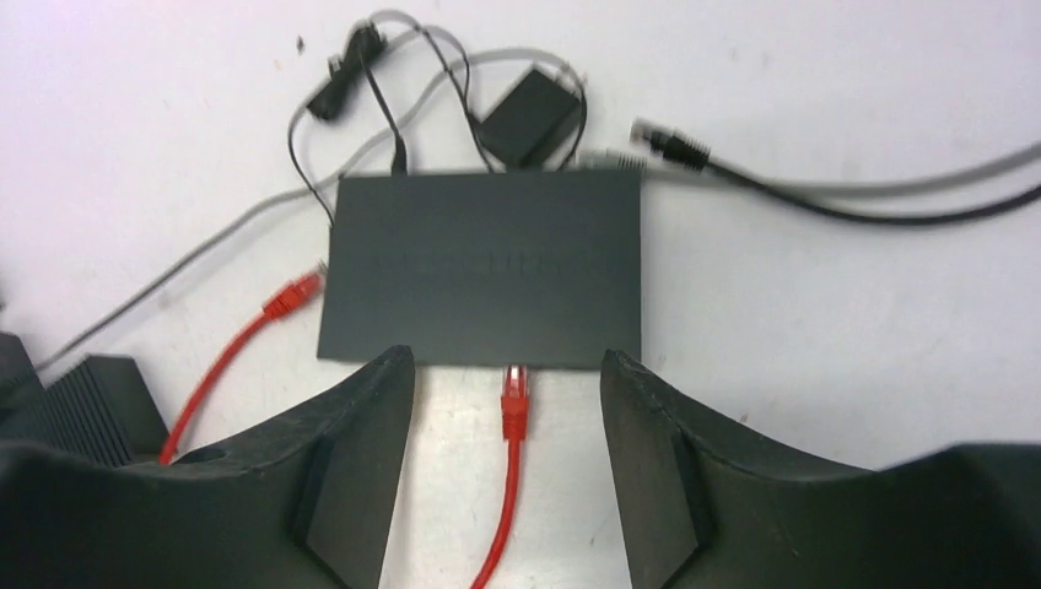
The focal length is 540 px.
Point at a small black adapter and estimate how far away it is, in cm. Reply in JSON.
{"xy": [529, 123], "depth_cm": 27.9}
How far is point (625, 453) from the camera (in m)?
0.12
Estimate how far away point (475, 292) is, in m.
0.26
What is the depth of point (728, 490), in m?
0.06
